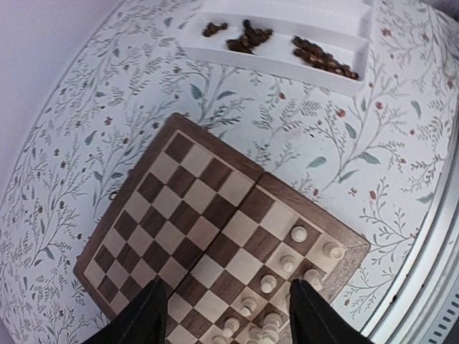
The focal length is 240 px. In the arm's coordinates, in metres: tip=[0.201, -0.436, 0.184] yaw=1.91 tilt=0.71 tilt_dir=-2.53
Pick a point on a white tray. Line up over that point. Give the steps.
White tray: pixel (335, 25)
Going straight down, the gripper lands at: (262, 252)
Offset right in the picture ~ 0.127 m
Offset up in the picture ~ 0.316 m
Picture right, in the arm's axes = (cos(yaw), sin(yaw)) = (cos(1.91), sin(1.91)) = (-0.333, 0.943)
Picture up, in the arm's axes = (-sin(yaw), cos(yaw)) = (-0.943, -0.333)
Move = offset right * picture right + offset up * picture up = 0.127 * (-0.333, 0.943) + 0.316 * (-0.943, -0.333) = (-0.340, 0.015) m
New position = tip + move = (0.201, -0.436) + (-0.340, 0.015) = (-0.139, -0.421) m
Distance to move = sqrt((-0.340)**2 + 0.015**2) = 0.340 m
Lined up before the move (within 0.02 m)? 0.340 >= 0.02, so no
